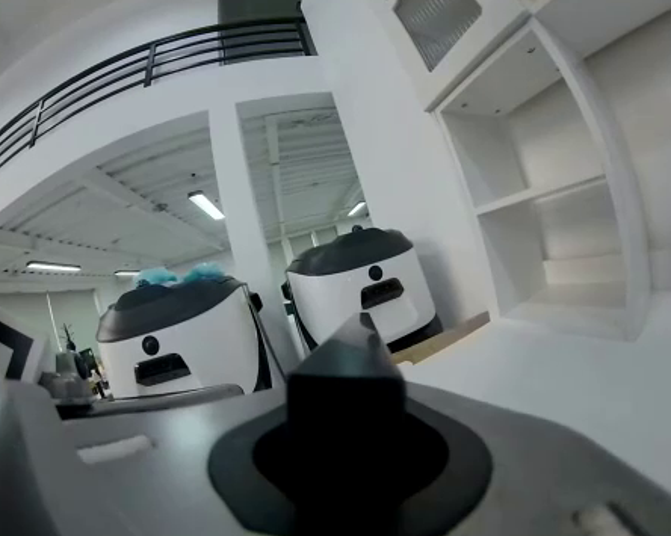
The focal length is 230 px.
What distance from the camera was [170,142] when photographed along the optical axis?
6.109ft

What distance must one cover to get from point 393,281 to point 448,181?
17.70 inches

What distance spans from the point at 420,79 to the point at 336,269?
0.59m

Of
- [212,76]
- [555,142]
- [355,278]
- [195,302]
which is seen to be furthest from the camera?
[212,76]

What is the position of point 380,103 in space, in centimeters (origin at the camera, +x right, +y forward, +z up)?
(22.0, 104.6, 88.2)

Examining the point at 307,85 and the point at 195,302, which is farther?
the point at 307,85

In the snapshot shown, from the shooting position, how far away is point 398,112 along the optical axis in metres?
0.94

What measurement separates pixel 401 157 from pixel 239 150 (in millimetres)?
1113

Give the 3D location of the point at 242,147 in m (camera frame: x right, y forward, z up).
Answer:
(-0.666, 1.461, 0.842)

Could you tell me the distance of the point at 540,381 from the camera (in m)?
0.21

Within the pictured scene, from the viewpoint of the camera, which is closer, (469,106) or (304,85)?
(469,106)

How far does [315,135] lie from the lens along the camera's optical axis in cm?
256.2

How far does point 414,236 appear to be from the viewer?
3.726 ft

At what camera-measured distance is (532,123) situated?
393mm

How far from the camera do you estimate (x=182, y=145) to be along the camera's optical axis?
6.509 ft

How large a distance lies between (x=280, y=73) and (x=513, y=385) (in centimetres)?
227.5

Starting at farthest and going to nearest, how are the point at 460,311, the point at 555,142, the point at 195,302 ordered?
1. the point at 460,311
2. the point at 195,302
3. the point at 555,142

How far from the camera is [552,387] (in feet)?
0.64

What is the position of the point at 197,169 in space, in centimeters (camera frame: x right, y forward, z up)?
(-171.6, 250.1, 119.0)

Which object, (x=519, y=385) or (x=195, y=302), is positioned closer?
(x=519, y=385)

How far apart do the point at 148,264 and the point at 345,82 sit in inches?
209.49

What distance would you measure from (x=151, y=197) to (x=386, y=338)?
11.543 ft

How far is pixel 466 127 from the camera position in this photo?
0.42 m
